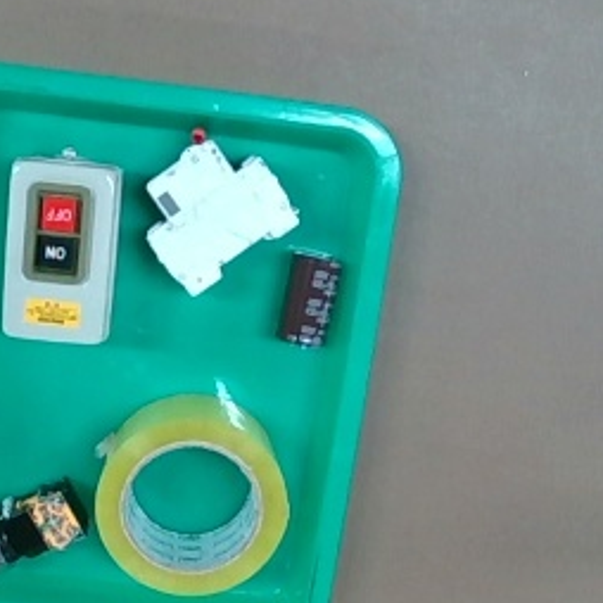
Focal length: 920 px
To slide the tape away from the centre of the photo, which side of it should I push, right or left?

right

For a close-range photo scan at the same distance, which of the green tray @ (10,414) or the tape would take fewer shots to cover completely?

the tape

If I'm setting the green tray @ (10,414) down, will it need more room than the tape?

yes

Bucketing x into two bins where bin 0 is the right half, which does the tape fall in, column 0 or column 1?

column 1

